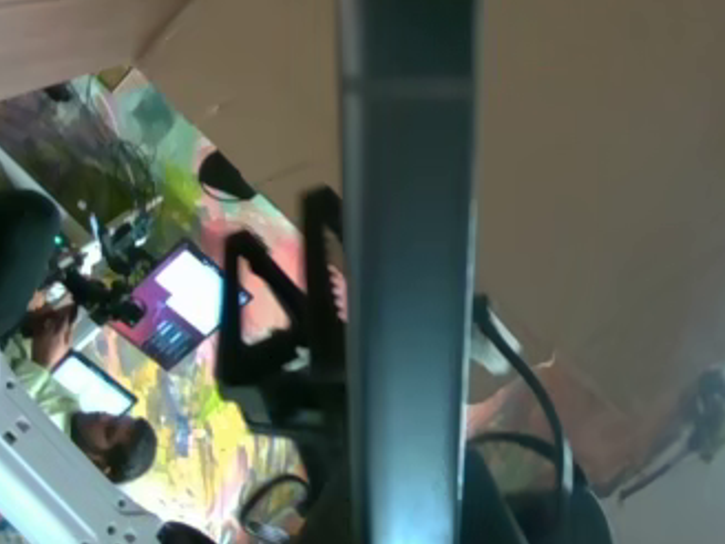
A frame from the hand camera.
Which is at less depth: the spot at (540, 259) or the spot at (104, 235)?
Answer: The spot at (540, 259)
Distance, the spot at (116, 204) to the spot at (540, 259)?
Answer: 183 centimeters
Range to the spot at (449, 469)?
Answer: 6 centimeters
